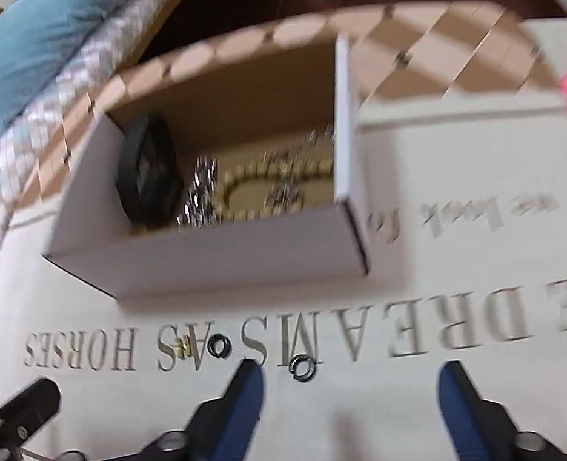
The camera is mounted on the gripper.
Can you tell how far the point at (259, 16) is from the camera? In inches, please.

52.4 inches

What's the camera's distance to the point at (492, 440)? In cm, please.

6.6 centimetres

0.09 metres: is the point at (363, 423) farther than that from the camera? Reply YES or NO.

YES

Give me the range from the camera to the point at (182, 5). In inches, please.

67.0 inches

